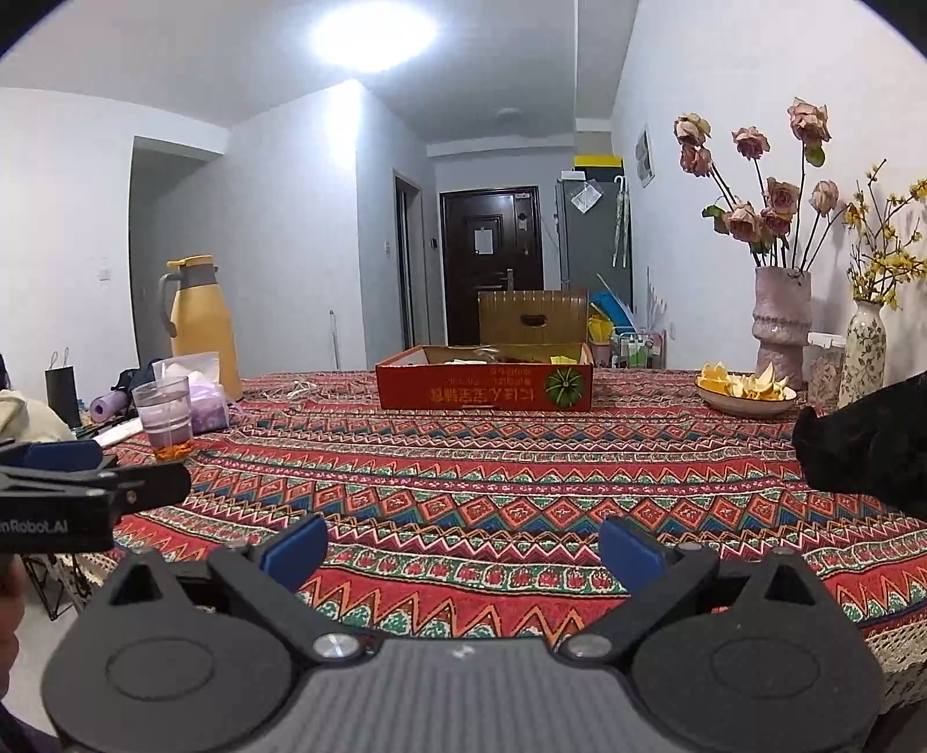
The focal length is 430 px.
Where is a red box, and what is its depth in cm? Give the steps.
Pixel: (420, 377)
Opposite edges: (377, 380), (591, 377)
Apparent size = √((591 - 377)² + (380 - 377)²) = 214 px
Real size ≈ 32.3 cm
Depth = focal length · real size / apparent size = 430 · 32.3 / 214 = 64.9 cm
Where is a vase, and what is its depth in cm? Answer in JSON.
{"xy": [783, 291], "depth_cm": 61.8}
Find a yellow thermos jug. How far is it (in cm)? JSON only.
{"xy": [197, 325], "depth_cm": 70.1}
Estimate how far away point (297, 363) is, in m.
3.267
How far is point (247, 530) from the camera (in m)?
0.325
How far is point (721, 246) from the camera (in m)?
1.223
